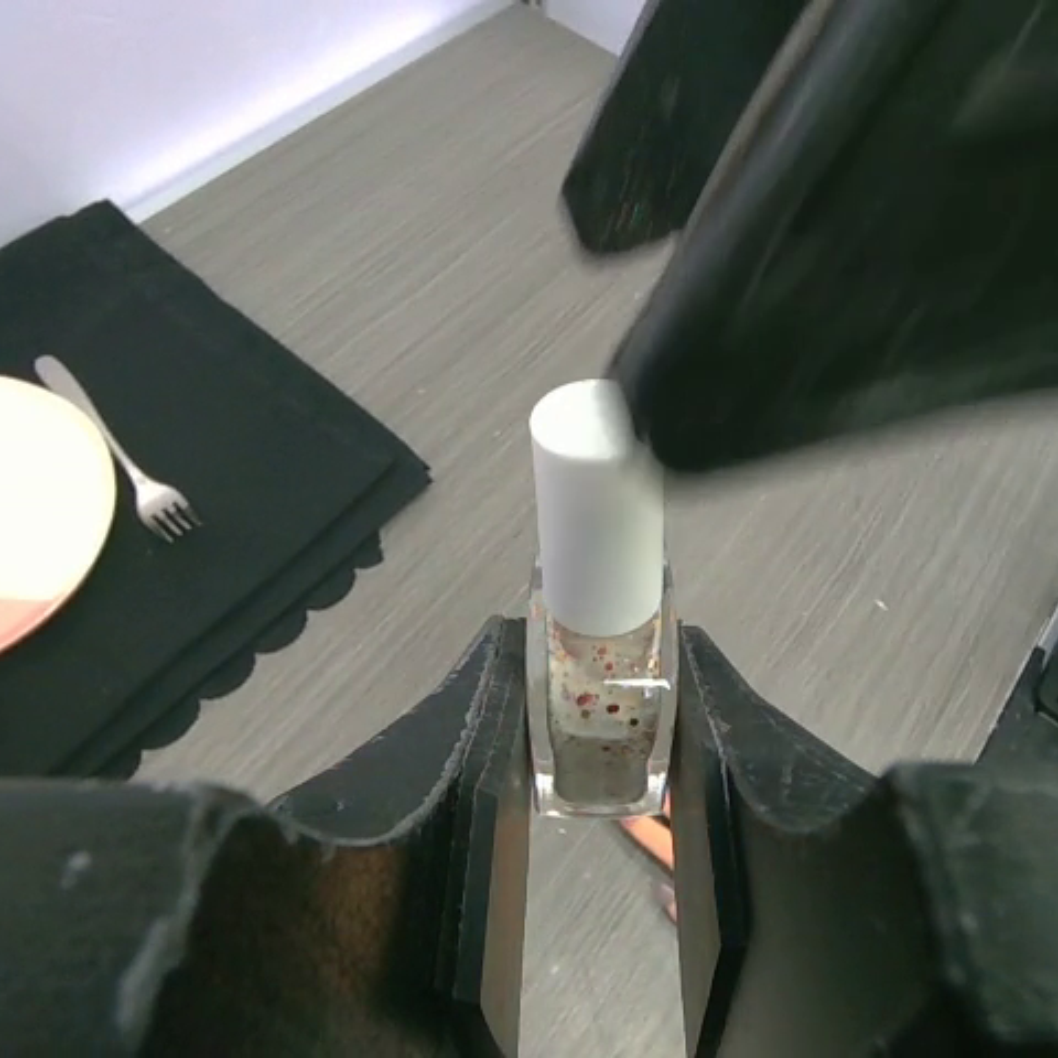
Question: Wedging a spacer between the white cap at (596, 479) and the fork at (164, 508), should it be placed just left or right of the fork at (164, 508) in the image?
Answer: right

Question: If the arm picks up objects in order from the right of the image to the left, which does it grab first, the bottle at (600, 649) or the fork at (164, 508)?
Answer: the bottle

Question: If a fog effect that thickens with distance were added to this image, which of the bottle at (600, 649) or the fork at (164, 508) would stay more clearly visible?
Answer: the bottle

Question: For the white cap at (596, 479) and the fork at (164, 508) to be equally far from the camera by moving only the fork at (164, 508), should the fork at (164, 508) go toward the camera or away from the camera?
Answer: toward the camera

